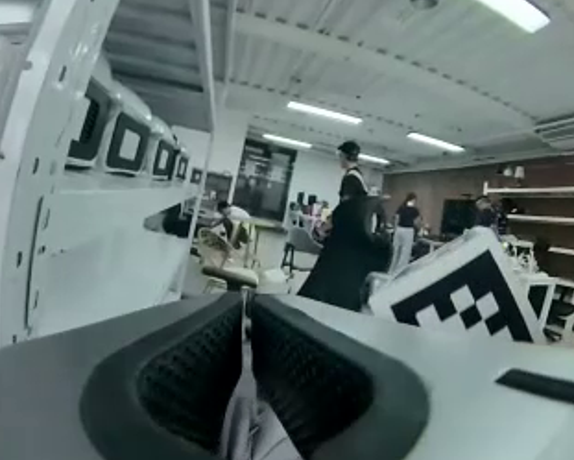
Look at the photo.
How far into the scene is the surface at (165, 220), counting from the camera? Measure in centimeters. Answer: 347.5 centimeters.
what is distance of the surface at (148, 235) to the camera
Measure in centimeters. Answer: 194.8 centimeters.
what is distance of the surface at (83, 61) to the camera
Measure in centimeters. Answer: 13.6 centimeters.
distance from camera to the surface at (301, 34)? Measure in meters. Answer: 2.534 meters.
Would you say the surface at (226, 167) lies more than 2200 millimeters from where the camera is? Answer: Yes.
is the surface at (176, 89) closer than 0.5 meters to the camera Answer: No.
